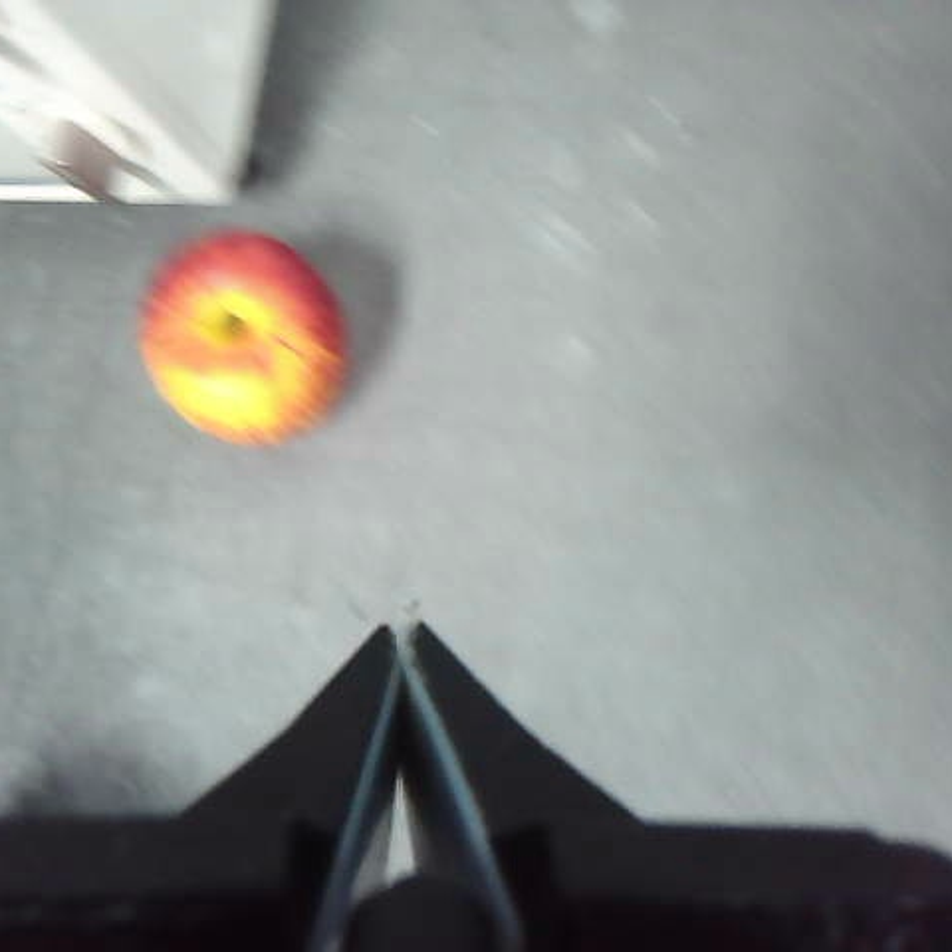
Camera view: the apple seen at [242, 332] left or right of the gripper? Hmm, left.
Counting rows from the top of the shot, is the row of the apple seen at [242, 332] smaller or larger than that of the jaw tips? The row number is smaller for the apple seen at [242, 332].
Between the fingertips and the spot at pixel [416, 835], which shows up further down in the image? The spot at pixel [416, 835] is further down in the image.
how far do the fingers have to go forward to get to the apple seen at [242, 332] 20.4 cm.
